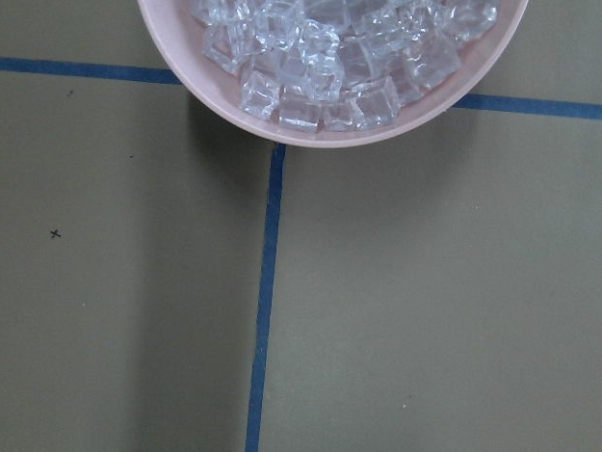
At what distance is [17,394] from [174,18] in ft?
1.056

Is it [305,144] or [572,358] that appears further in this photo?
[572,358]

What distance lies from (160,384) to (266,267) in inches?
5.05

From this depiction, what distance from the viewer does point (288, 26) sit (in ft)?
0.856

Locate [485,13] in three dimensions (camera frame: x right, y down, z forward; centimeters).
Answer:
(10.3, -11.9, 24.7)

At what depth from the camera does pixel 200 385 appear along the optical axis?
355 mm

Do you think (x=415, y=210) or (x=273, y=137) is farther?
(x=415, y=210)

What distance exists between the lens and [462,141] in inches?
12.73

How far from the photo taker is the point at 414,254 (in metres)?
0.334

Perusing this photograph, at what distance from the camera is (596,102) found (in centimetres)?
31.5

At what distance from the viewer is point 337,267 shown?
13.34 inches

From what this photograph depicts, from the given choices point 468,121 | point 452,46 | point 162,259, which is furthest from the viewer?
point 162,259

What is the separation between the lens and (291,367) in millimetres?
349

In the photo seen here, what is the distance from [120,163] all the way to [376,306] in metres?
0.224

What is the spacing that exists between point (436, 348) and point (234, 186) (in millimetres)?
197

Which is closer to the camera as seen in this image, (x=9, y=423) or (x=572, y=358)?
(x=572, y=358)

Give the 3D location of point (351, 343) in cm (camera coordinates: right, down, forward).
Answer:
(3.9, 9.1, 34.4)

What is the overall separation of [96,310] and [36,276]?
56 millimetres

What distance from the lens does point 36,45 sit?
1.107ft

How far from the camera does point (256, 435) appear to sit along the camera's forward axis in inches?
14.00

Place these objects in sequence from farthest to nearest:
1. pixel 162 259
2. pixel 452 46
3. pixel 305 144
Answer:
pixel 162 259, pixel 452 46, pixel 305 144

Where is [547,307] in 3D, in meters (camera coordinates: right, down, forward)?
(0.184, 0.061, 0.331)

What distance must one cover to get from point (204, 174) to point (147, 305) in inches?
4.42
